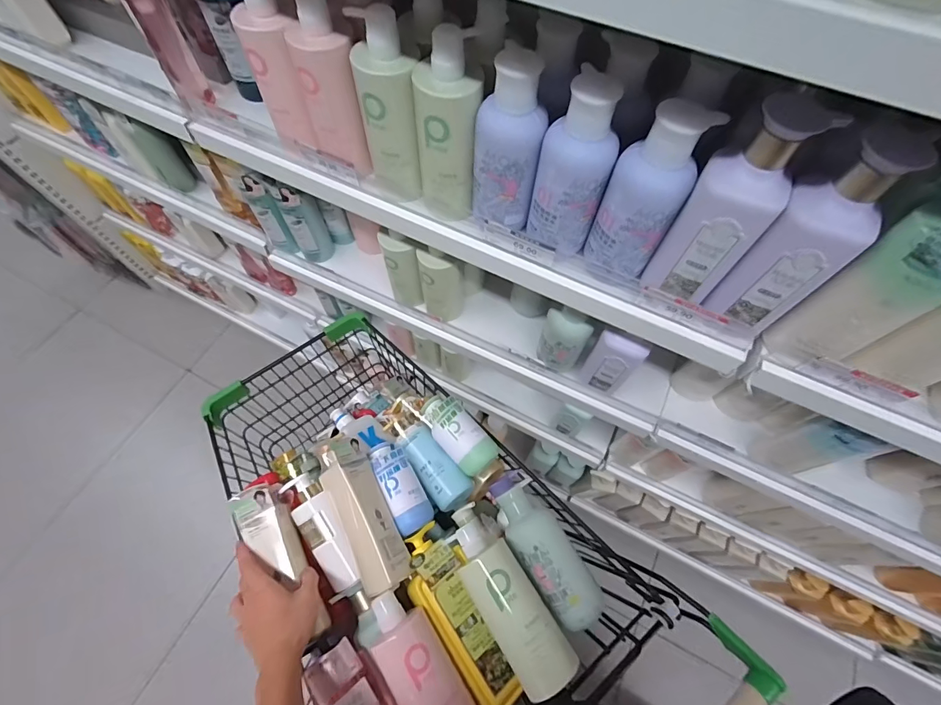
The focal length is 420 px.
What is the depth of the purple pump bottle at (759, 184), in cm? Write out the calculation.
Opposite edges: (811, 96), (663, 293)
Actual span ≈ 24.4 cm
Span in pixels = √((811 − 663)² + (293 − 96)²) = 246 px
Distance = focal length × actual span / span in pixels = 420 × 24.4 / 246 = 41.7 cm
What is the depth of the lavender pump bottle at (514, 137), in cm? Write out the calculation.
Opposite edges: (528, 49), (488, 221)
Actual span ≈ 20.3 cm
Span in pixels = √((528 − 488)² + (221 − 49)²) = 177 px
Distance = focal length × actual span / span in pixels = 420 × 20.3 / 177 = 48.2 cm
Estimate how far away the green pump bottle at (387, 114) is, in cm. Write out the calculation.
Opposite edges: (373, 3), (412, 200)
Actual span ≈ 24.7 cm
Span in pixels = √((412 − 373)² + (200 − 3)²) = 201 px
Distance = focal length × actual span / span in pixels = 420 × 24.7 / 201 = 51.6 cm
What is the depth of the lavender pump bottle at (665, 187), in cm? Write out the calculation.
Opposite edges: (692, 102), (604, 270)
Actual span ≈ 20.1 cm
Span in pixels = √((692 − 604)² + (270 − 102)²) = 190 px
Distance = focal length × actual span / span in pixels = 420 × 20.1 / 190 = 44.4 cm
